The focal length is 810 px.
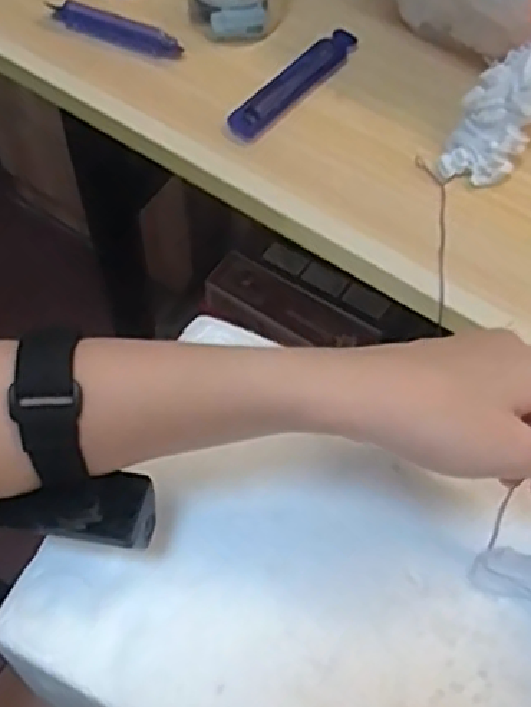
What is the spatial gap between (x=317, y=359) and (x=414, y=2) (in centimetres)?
29.0

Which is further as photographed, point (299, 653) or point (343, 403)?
point (299, 653)

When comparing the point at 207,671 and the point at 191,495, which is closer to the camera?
the point at 207,671

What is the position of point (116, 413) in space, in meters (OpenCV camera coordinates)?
(-0.057, 0.023, 0.308)

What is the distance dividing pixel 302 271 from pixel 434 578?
0.60 m

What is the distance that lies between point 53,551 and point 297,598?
125mm

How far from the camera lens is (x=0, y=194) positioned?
134.5 centimetres

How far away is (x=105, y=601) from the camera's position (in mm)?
392

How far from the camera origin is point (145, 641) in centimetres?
38.4

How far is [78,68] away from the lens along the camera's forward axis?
1.634ft

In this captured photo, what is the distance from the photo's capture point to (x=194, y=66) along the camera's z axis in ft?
1.64

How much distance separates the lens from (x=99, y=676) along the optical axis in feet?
1.23

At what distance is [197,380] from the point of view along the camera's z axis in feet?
1.01

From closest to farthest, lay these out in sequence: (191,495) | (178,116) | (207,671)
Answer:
(207,671) < (191,495) < (178,116)

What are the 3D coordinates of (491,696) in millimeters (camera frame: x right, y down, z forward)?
(106, 162, 387)

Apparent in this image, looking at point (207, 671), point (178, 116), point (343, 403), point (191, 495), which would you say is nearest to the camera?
point (343, 403)

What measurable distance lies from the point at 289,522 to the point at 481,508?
0.10 metres

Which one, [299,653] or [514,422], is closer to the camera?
[514,422]

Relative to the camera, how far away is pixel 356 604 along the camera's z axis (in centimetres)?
40.4

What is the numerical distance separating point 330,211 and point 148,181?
0.33 metres

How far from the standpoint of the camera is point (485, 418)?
12.54 inches

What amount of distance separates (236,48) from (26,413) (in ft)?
1.00

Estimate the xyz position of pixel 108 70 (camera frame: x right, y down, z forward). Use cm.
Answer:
(-9.6, -17.3, 49.5)
